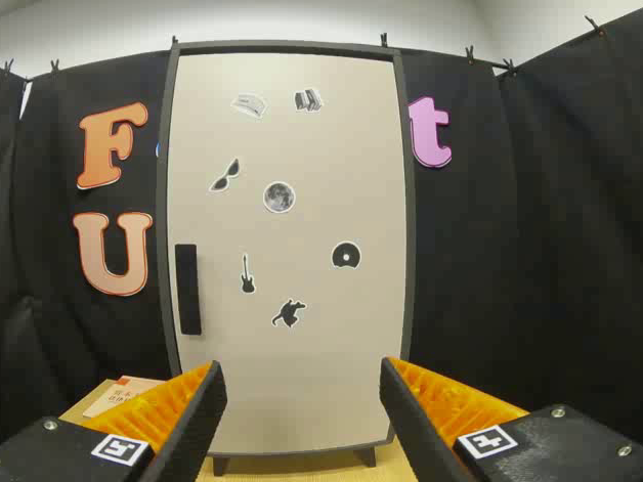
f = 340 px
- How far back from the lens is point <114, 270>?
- 962 mm
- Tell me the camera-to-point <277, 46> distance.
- 438 mm
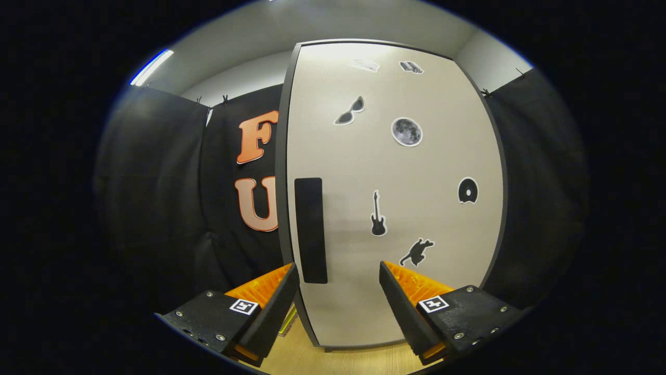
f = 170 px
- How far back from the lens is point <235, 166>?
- 841 mm
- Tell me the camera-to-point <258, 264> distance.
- 857 mm
